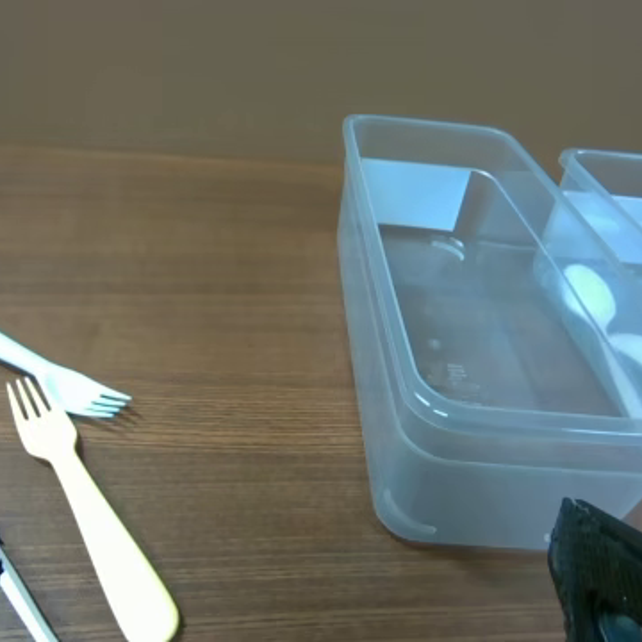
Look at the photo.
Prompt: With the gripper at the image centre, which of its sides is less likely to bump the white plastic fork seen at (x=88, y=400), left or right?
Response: Right

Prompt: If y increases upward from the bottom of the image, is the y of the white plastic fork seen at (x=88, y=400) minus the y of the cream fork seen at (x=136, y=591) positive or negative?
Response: Positive

